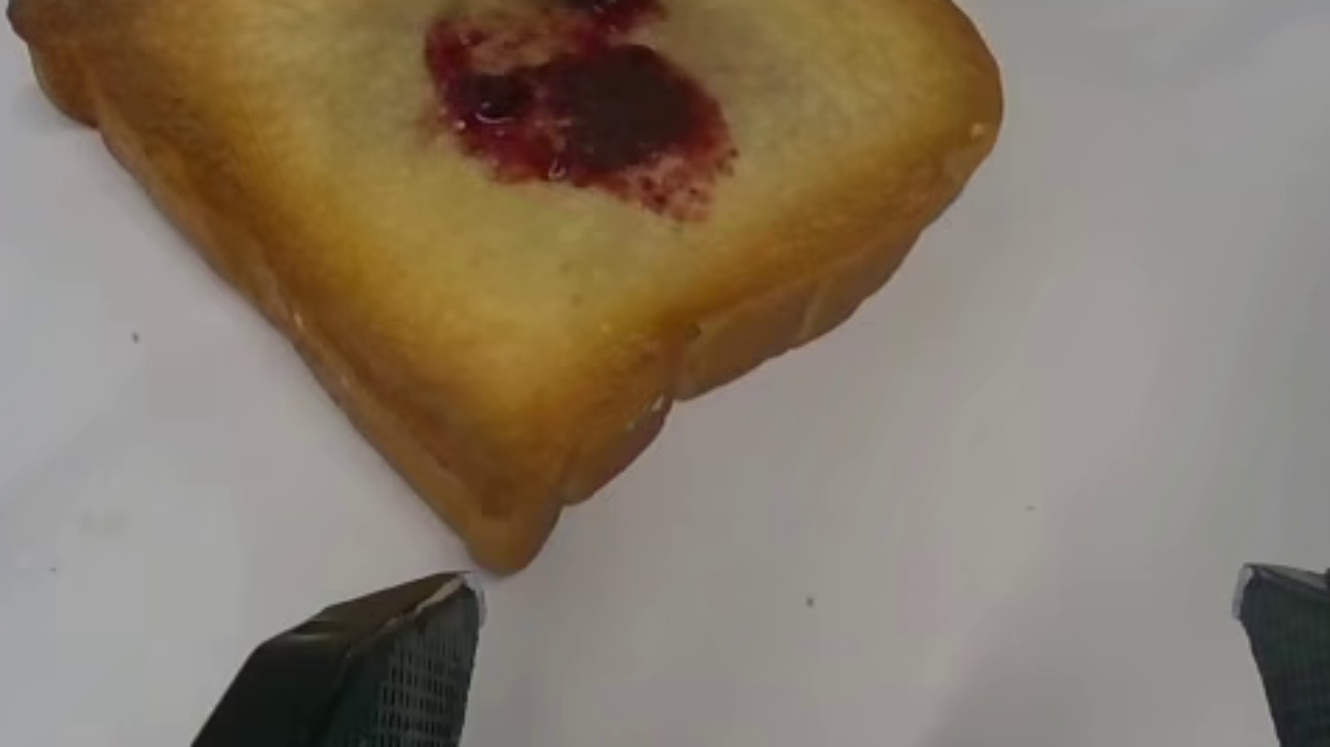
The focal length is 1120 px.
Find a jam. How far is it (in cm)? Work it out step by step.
Location: (553, 93)
Opposite edges: (457, 140), (707, 92)
Apparent size = sqrt((707 - 457)**2 + (140 - 92)**2) = 255 px
Physical size ~ 4.2 cm
Depth = focal length * physical size / apparent size = 1120 * 4.2 / 255 = 18.4 cm
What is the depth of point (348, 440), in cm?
15.7
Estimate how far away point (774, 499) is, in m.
0.17
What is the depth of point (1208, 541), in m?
0.18
